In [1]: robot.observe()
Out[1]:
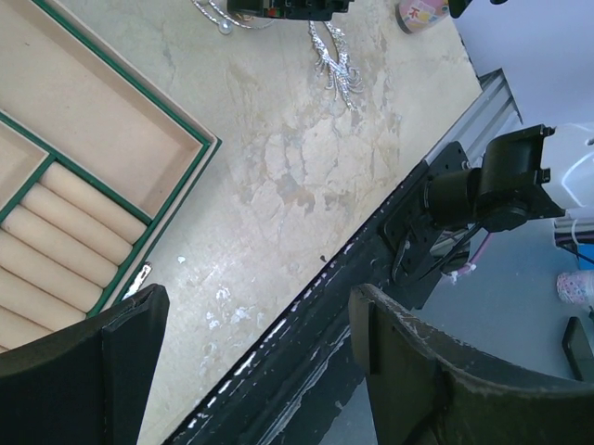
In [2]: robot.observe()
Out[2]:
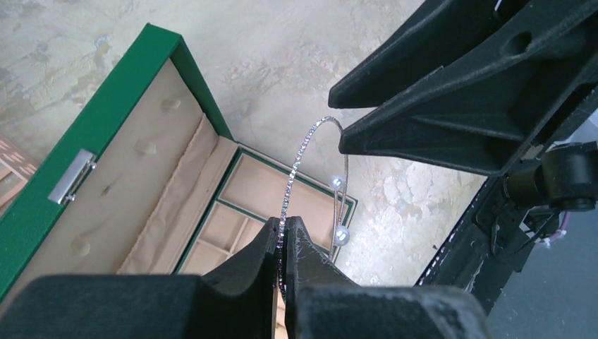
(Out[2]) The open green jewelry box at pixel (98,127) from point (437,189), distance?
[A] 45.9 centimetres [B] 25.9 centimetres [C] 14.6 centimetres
A
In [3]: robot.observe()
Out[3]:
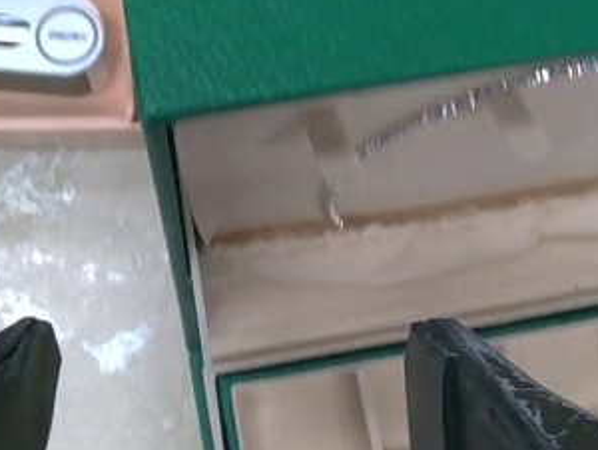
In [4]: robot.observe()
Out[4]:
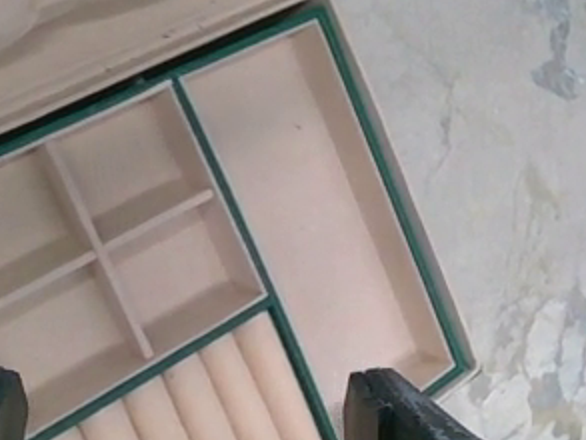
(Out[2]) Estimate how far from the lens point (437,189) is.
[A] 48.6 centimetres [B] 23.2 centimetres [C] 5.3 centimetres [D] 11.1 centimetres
A
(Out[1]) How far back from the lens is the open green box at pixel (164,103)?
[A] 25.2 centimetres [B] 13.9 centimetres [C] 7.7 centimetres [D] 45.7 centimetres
A
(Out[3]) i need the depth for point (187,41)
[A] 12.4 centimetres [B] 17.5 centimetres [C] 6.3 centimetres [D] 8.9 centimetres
A
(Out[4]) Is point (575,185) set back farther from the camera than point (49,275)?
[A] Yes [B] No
A
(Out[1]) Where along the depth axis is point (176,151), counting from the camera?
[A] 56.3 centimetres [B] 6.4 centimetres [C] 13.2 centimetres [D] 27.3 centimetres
D
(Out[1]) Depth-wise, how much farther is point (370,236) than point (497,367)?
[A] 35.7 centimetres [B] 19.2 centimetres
A
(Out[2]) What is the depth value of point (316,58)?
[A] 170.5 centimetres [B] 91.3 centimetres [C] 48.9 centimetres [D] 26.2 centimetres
C
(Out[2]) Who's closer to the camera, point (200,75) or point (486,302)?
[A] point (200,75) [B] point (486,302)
A
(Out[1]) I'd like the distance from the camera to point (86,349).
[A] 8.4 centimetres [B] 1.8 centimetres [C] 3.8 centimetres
A
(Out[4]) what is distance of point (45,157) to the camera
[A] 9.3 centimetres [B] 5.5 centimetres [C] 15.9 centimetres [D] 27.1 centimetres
D
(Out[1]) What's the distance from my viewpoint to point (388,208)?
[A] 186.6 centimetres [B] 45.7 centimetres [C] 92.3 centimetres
B
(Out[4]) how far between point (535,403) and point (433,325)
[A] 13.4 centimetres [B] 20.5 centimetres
A
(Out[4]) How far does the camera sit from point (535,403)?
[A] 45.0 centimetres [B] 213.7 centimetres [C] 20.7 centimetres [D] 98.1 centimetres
A
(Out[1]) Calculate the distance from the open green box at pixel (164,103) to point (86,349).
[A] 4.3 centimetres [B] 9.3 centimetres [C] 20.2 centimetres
C
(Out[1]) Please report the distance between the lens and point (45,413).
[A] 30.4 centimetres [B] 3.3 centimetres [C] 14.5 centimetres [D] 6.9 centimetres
D
